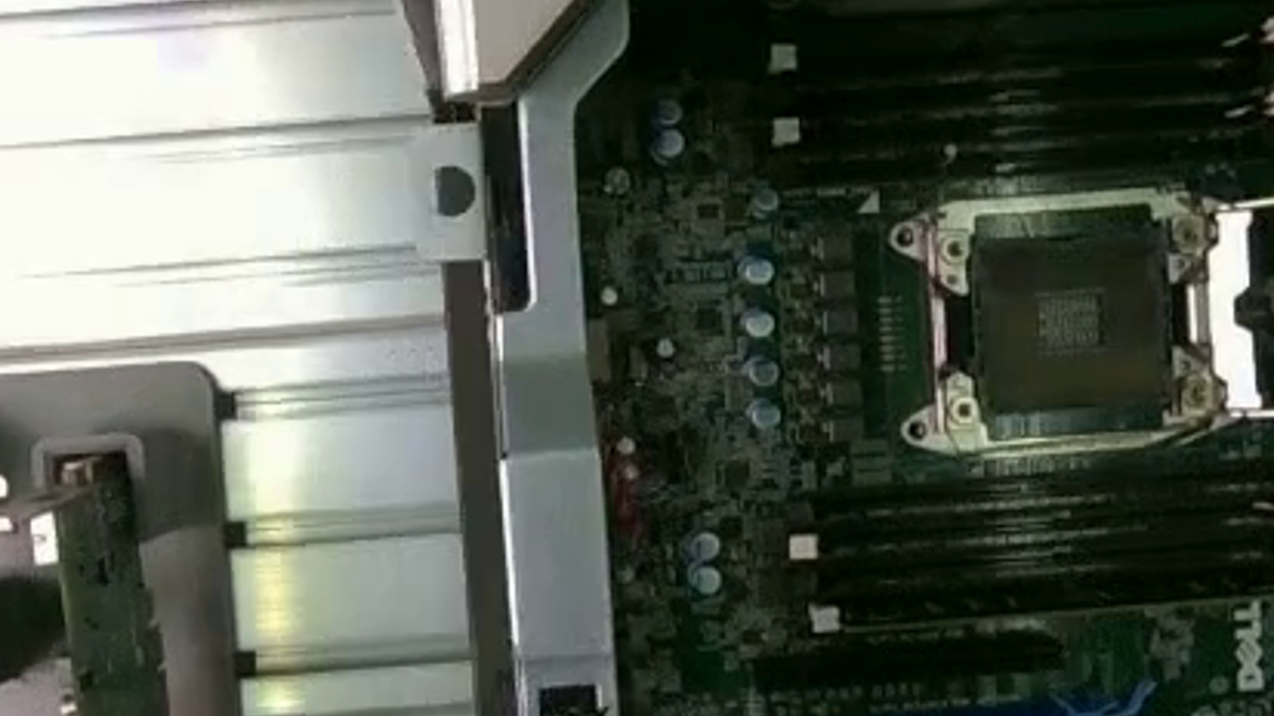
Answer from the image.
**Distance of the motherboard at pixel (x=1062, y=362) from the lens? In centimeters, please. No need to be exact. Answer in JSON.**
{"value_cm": 35}

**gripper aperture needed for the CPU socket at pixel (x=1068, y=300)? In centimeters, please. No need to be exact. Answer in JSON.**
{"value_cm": 8}

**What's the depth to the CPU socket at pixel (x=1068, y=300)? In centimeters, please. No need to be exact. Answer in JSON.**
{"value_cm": 35}

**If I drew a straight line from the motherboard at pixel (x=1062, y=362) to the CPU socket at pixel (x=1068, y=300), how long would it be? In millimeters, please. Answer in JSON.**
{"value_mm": 18}

